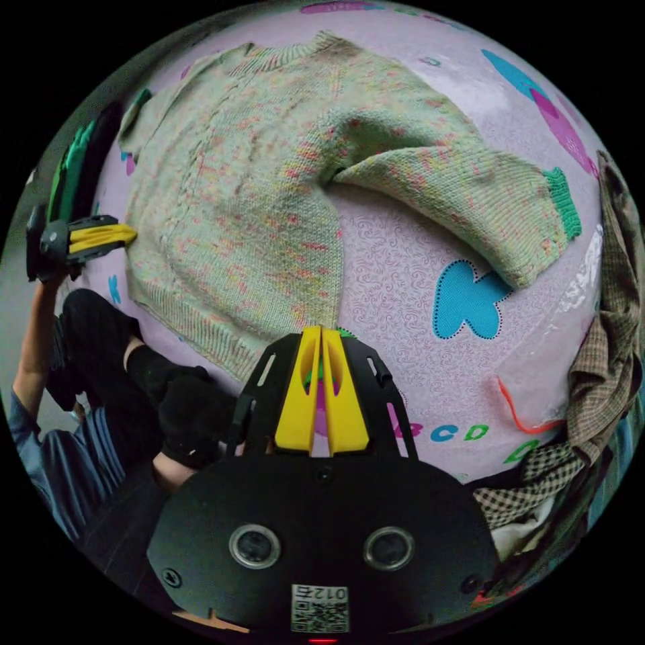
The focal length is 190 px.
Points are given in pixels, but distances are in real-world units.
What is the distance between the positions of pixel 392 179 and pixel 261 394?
0.14 metres

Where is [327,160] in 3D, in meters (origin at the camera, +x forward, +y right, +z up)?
(0.104, 0.004, 0.121)

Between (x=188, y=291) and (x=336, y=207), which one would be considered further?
(x=188, y=291)

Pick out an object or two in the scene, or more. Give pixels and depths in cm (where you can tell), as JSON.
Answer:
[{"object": "pink patterned mat", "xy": [403, 269], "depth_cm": 13.7}, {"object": "brown checked garment", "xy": [615, 349]}, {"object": "green cuff", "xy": [564, 205]}]

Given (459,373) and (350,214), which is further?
(459,373)

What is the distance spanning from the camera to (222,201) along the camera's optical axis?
0.454ft

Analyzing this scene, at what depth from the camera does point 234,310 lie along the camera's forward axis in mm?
174

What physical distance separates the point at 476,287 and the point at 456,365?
3.09 inches

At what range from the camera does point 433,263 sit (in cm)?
12.9

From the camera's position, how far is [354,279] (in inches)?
5.89

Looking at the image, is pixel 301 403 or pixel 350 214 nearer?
pixel 301 403

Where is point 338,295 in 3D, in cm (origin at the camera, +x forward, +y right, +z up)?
(15.6, 1.4, 2.8)

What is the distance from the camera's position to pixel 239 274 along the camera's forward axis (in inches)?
6.55

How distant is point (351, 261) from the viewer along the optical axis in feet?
0.47

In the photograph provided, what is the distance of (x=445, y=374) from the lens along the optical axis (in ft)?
0.55

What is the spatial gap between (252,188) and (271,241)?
5.1cm

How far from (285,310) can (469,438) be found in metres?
0.31

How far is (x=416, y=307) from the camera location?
14.6cm
